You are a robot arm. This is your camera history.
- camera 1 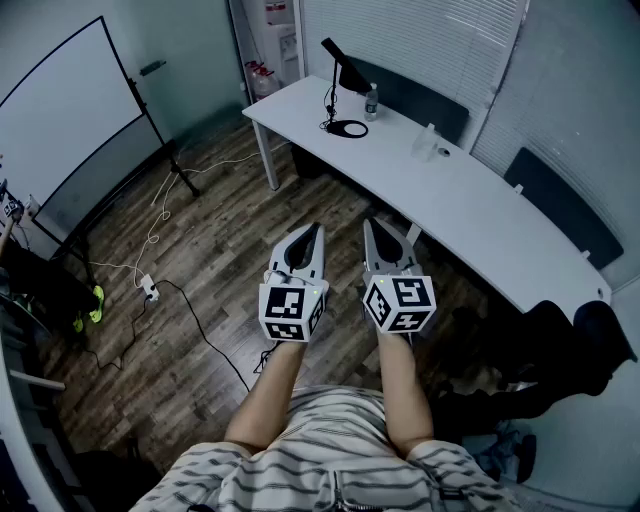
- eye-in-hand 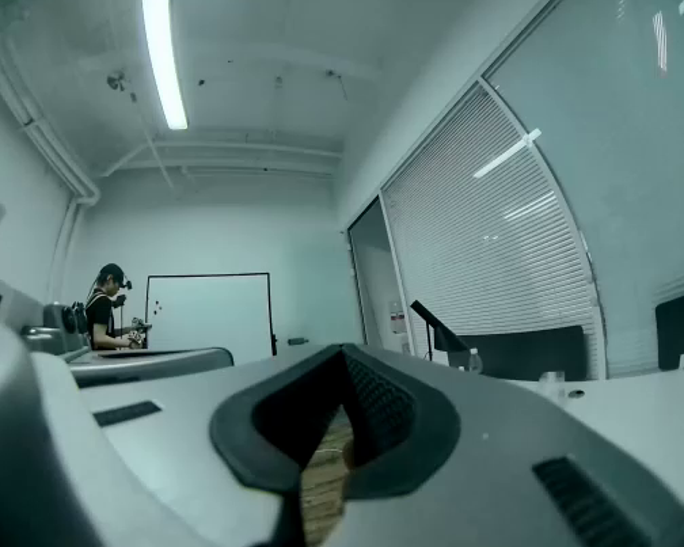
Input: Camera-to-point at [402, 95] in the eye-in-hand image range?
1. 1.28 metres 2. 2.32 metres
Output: 1. 1.28 metres
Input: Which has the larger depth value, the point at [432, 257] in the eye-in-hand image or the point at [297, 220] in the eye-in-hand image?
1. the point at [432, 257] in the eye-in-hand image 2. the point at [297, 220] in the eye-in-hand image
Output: 2. the point at [297, 220] in the eye-in-hand image
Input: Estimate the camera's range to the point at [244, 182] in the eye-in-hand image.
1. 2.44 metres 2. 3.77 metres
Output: 1. 2.44 metres
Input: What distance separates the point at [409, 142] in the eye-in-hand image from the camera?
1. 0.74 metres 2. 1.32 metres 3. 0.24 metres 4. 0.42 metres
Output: 2. 1.32 metres
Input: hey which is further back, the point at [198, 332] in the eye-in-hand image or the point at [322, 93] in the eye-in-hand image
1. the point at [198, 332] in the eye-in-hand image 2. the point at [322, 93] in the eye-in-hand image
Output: 2. the point at [322, 93] in the eye-in-hand image
